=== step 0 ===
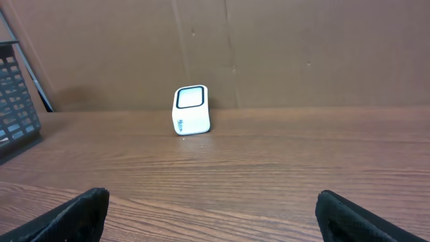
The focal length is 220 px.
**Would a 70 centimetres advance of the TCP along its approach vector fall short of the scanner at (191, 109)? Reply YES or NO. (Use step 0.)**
NO

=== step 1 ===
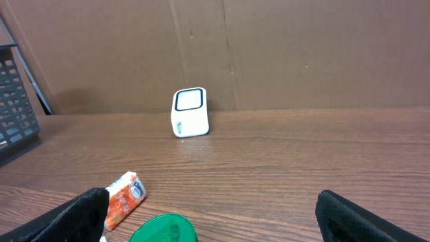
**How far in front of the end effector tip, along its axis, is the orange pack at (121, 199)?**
about 17.6 centimetres

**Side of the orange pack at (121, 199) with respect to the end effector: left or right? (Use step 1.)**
left

